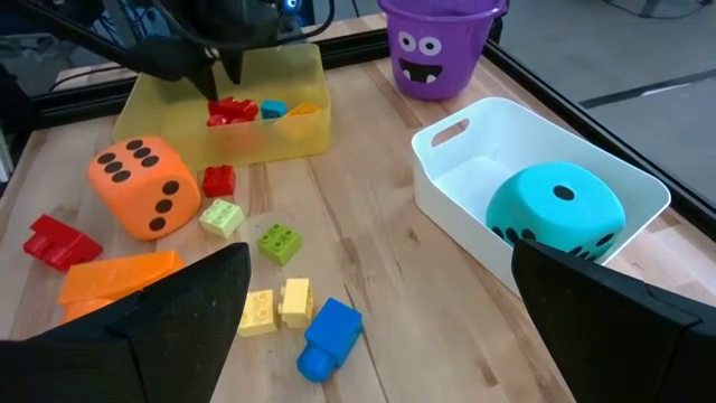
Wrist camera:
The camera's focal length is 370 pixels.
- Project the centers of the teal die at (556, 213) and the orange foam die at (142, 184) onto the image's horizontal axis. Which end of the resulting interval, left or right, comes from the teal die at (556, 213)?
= right
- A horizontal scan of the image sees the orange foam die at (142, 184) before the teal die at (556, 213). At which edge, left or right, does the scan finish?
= right
